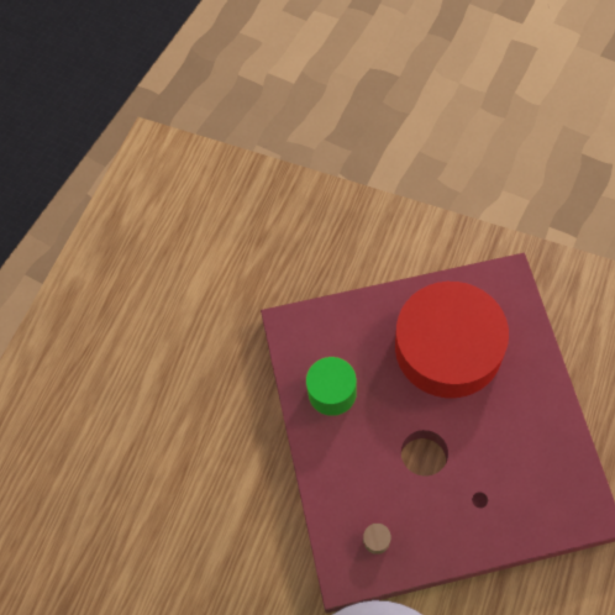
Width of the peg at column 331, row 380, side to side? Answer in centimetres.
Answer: 2.4 centimeters
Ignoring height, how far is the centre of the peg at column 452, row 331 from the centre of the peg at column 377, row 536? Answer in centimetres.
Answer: 10.4 centimeters
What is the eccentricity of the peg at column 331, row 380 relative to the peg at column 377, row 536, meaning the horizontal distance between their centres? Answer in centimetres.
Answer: 7.6 centimeters
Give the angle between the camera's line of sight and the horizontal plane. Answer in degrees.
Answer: 64 deg
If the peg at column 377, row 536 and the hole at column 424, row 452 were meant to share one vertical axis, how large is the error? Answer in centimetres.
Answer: 4.8 centimeters
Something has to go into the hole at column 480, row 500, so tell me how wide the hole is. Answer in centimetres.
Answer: 0.8 centimeters
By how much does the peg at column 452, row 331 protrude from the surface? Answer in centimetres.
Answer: 2.0 centimeters
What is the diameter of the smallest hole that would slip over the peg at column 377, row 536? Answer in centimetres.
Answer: 1.2 centimeters
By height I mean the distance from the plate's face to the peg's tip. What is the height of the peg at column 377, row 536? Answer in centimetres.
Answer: 0.9 centimeters
